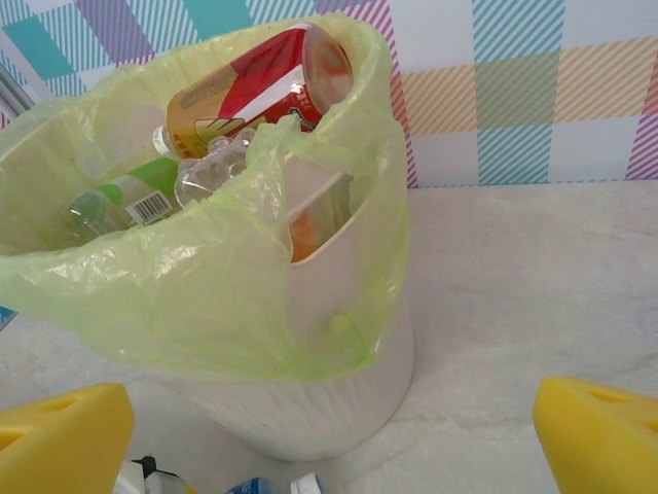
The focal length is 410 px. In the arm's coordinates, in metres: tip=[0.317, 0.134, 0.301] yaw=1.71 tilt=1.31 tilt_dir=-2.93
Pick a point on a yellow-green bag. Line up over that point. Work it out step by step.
Yellow-green bag: at (206, 298)
Spot straight below the gripper: below the picture
Offset right in the picture ≈ -0.054 m
Offset up in the picture ≈ 0.057 m
Picture right, in the arm's axes = (cos(yaw), sin(yaw)) = (cos(1.71), sin(1.71)) = (-0.139, 0.990)
Picture up, in the arm's axes = (-sin(yaw), cos(yaw)) = (-0.990, -0.139)
Move = offset right × picture right + offset up × picture up = -0.054 × (-0.139, 0.990) + 0.057 × (-0.990, -0.139) = (-0.049, -0.061) m
Target = tip + move = (0.317, 0.134) + (-0.049, -0.061) = (0.268, 0.073) m
Length of the move = √((-0.049)² + (-0.061)²) = 0.078 m
Lined up before the move (within 0.02 m)? 0.078 ≥ 0.02, so no
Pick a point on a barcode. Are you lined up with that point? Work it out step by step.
Barcode: at (150, 207)
Spot straight below the gripper: below the picture
Offset right in the picture ≈ -0.146 m
Offset up in the picture ≈ 0.192 m
Picture right, in the arm's axes = (cos(yaw), sin(yaw)) = (cos(1.71), sin(1.71)) = (-0.139, 0.990)
Picture up, in the arm's axes = (-sin(yaw), cos(yaw)) = (-0.990, -0.139)
Move = offset right × picture right + offset up × picture up = -0.146 × (-0.139, 0.990) + 0.192 × (-0.990, -0.139) = (-0.170, -0.171) m
Target = tip + move = (0.317, 0.134) + (-0.170, -0.171) = (0.147, -0.037) m
Length of the move = √((-0.170)² + (-0.171)²) = 0.241 m
Lined up (within 0.02 m)? 0.241 ≥ 0.02, so no
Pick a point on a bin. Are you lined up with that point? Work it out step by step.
Bin: at (339, 341)
Spot straight below the gripper: below the picture
Offset right in the picture ≈ -0.021 m
Offset up in the picture ≈ 0.092 m
Picture right, in the arm's axes = (cos(yaw), sin(yaw)) = (cos(1.71), sin(1.71)) = (-0.139, 0.990)
Picture up, in the arm's axes = (-sin(yaw), cos(yaw)) = (-0.990, -0.139)
Move = offset right × picture right + offset up × picture up = -0.021 × (-0.139, 0.990) + 0.092 × (-0.990, -0.139) = (-0.088, -0.034) m
Target = tip + move = (0.317, 0.134) + (-0.088, -0.034) = (0.229, 0.100) m
Length of the move = √((-0.088)² + (-0.034)²) = 0.094 m
Lined up (within 0.02 m)? 0.094 ≥ 0.02, so no
